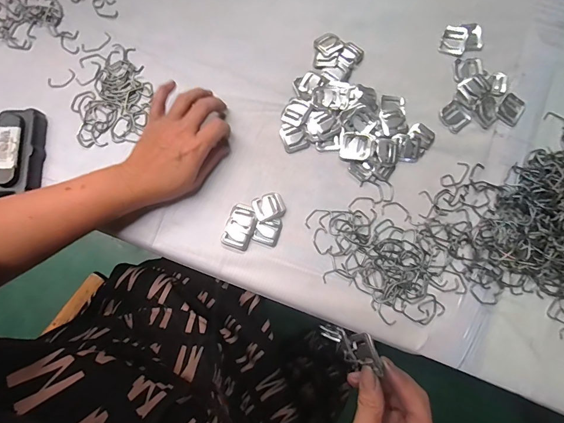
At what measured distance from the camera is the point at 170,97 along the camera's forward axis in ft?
1.298

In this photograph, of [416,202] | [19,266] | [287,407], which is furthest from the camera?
[287,407]

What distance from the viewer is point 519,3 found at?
475mm

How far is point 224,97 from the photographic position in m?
0.430

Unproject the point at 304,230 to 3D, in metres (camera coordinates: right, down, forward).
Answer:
(0.025, 0.022, 0.408)

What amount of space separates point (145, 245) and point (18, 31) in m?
0.325

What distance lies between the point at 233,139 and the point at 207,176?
0.184 feet

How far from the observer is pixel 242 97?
432 mm

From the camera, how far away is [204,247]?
0.400 metres

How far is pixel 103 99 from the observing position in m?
0.420

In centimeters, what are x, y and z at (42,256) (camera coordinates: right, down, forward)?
(-23.6, 4.5, 33.8)

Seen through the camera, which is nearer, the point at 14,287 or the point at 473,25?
the point at 473,25

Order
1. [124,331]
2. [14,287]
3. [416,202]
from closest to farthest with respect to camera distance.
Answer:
[124,331] → [416,202] → [14,287]

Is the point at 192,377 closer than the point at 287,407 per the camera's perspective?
Yes

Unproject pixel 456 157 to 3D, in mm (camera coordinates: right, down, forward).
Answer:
(210, -65, 431)

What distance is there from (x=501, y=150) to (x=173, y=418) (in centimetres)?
45.2

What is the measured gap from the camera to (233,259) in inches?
15.57

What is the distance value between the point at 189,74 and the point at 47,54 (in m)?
0.182

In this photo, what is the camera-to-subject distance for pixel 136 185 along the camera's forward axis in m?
0.353

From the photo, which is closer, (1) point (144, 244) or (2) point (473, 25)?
(1) point (144, 244)

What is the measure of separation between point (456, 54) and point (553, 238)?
24.7 centimetres

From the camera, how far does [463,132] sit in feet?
1.440

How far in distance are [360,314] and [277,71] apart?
0.307m
